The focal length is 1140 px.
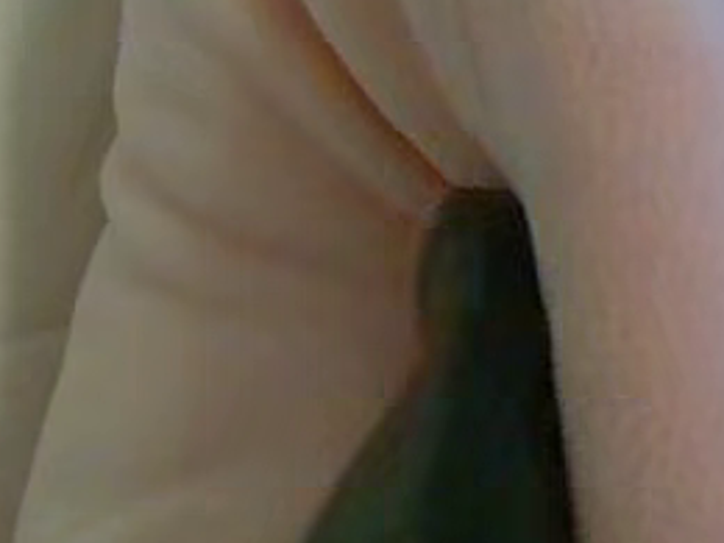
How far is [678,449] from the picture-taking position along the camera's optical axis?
0.196 ft

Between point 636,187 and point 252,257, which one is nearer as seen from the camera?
point 636,187

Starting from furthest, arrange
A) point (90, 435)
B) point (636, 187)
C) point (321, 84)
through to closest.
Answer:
point (90, 435) → point (321, 84) → point (636, 187)

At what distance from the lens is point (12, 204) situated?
14.0cm

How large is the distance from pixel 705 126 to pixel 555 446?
0.067ft

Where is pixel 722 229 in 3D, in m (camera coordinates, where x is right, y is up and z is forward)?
(0.020, 0.002, 0.062)

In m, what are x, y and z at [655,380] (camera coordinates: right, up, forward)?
(0.016, -0.006, 0.061)

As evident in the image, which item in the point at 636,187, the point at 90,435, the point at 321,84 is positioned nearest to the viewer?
the point at 636,187

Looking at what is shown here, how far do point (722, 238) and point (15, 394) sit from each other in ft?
0.31

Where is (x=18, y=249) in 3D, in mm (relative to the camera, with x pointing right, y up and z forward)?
(-39, 3, 139)

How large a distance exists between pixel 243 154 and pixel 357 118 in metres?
0.02

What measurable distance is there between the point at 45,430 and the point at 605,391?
0.08m

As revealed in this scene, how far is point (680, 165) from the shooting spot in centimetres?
6.3

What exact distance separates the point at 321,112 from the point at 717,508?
5.7cm

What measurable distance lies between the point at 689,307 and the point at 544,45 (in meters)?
0.02

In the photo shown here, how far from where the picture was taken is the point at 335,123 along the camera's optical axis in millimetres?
103

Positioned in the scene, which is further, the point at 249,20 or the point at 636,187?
the point at 249,20

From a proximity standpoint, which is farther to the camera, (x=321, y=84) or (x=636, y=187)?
(x=321, y=84)

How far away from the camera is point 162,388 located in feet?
0.39

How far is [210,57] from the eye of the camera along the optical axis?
0.369 ft

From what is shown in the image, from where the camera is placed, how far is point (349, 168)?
0.342 ft

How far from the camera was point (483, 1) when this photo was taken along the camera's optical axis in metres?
0.07

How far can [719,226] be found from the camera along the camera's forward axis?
6.2 cm
